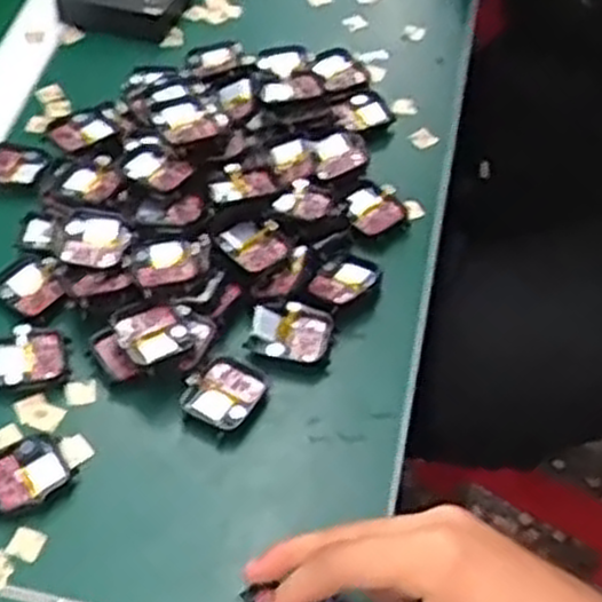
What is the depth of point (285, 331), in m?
0.51
